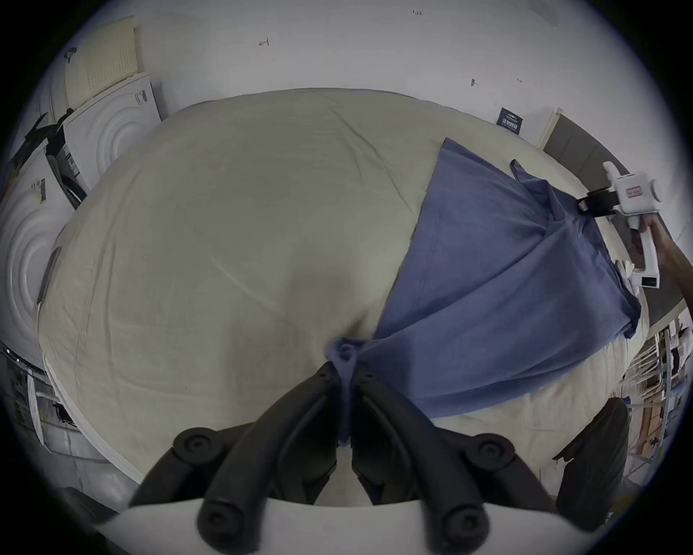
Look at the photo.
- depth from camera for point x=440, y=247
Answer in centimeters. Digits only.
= 17.3
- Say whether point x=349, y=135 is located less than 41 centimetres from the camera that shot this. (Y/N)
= Y
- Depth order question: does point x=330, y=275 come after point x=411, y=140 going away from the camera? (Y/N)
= N
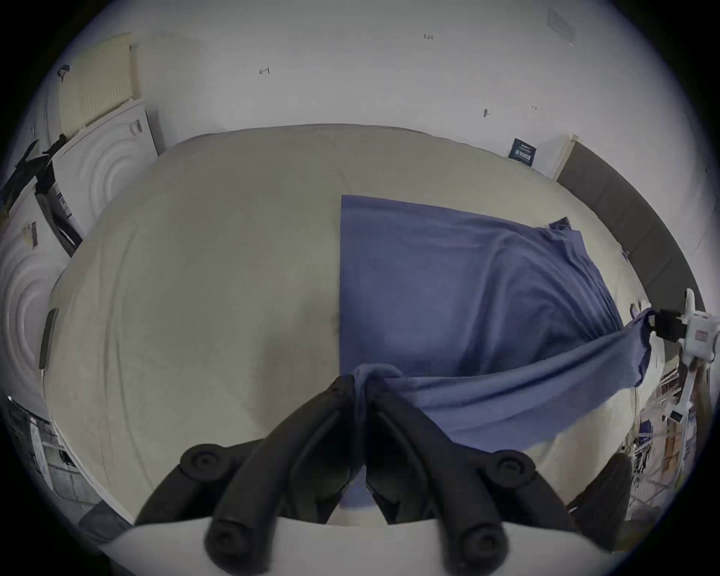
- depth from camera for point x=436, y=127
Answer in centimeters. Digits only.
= 72.9
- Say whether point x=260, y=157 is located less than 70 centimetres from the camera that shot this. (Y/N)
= Y
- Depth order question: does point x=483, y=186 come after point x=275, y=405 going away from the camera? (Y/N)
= Y
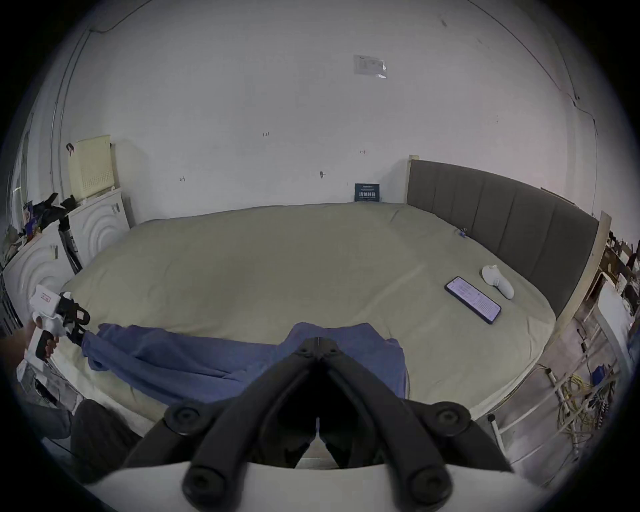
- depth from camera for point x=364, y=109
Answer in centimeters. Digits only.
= 93.5
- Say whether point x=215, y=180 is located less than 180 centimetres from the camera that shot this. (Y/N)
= Y
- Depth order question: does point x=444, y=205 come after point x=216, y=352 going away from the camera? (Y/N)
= Y
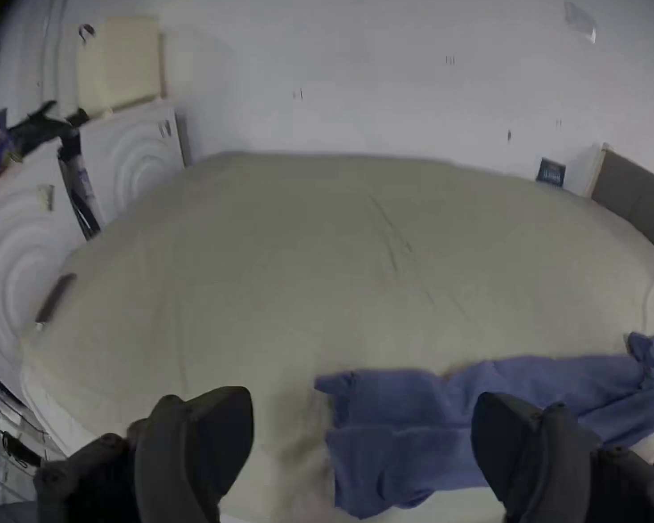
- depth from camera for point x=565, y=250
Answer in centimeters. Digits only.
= 41.3
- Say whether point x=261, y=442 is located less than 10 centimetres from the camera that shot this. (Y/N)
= N
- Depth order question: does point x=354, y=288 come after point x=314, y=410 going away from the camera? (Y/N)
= Y
